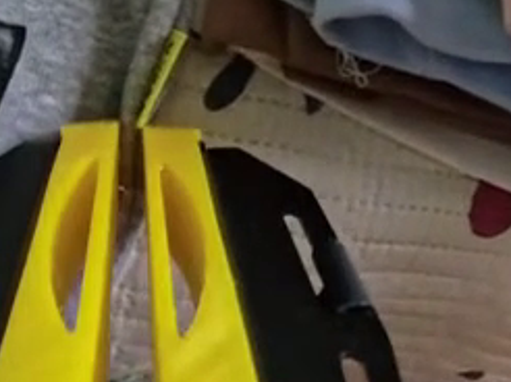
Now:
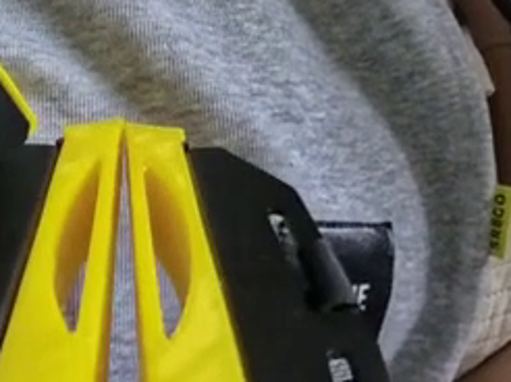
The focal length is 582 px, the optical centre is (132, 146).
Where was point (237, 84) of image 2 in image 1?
out of view
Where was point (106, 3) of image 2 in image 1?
out of view
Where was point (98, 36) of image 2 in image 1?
out of view
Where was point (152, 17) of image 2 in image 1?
out of view
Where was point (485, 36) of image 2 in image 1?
out of view
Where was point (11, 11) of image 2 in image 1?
out of view
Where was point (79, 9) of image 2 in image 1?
out of view
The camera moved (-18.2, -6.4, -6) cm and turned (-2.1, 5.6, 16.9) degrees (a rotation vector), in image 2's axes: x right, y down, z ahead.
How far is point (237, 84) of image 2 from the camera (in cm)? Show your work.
Same point in image 1: out of view, so can't triangulate
Estimated depth: about 23.2 cm
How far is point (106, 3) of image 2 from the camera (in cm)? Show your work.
Same point in image 1: out of view, so can't triangulate
Estimated depth: about 23.4 cm
